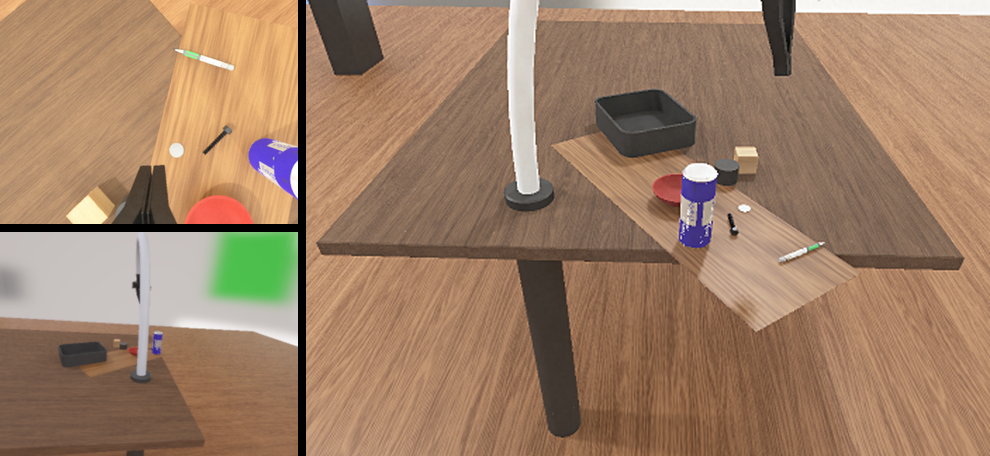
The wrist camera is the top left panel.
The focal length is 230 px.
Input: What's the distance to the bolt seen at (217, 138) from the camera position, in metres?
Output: 0.346 metres
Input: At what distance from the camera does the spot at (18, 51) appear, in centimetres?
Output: 38.5 centimetres
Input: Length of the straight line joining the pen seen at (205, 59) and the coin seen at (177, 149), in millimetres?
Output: 145 millimetres
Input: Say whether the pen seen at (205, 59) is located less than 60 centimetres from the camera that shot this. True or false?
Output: True
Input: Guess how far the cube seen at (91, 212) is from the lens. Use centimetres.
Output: 33.3 centimetres
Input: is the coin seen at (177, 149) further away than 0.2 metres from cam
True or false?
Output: True
